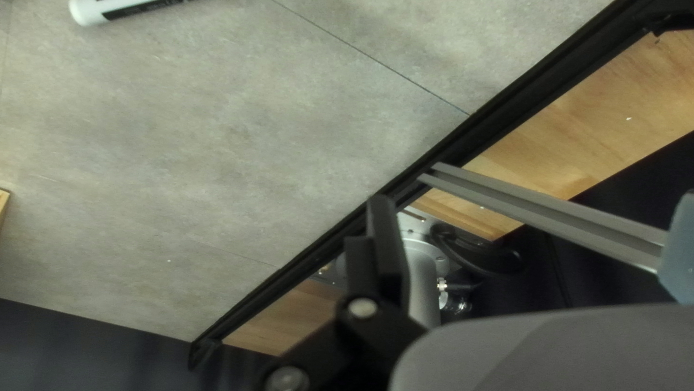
| lens-to-surface at [399, 169] distance | 42 cm |
| the surface at [367, 269] depth value | 12 cm |
| distant one of the surface at [203, 339], the surface at [526, 37] | the surface at [203, 339] |
| straight-line distance the surface at [367, 269] to the surface at [526, 37] | 24 cm |
| direct distance the surface at [180, 357]–the surface at [399, 169] | 57 cm |
| the surface at [180, 357] to the surface at [89, 253] depth separation | 23 cm |
| the surface at [217, 287] camera distance | 64 cm |
| the surface at [89, 253] ↔ the surface at [217, 287] distance | 15 cm |
